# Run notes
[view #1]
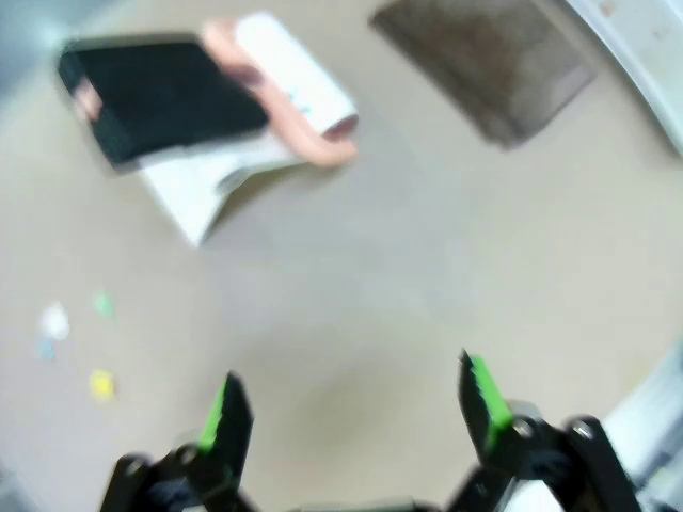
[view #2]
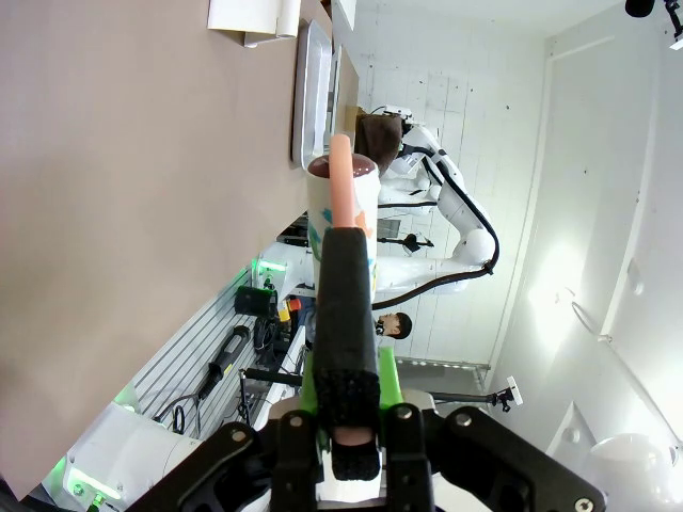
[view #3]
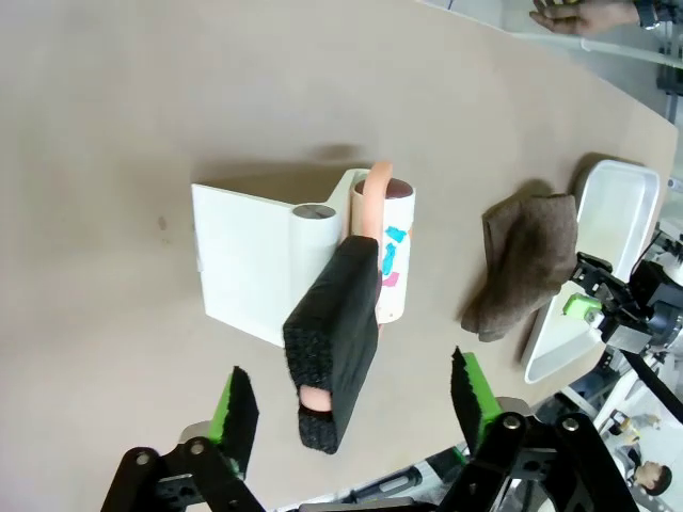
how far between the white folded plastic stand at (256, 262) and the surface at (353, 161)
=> Around 10.9 centimeters
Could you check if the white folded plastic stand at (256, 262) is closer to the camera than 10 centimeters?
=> Nope
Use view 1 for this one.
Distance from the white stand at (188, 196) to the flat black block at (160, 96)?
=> Around 10.6 centimeters
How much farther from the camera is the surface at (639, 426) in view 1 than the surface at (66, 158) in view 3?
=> 11.7 centimeters
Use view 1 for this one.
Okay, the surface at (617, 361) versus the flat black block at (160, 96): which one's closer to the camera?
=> The flat black block at (160, 96)
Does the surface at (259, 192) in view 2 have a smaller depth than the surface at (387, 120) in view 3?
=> Nope
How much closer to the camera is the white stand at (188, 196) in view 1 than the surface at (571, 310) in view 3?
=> 10.7 centimeters
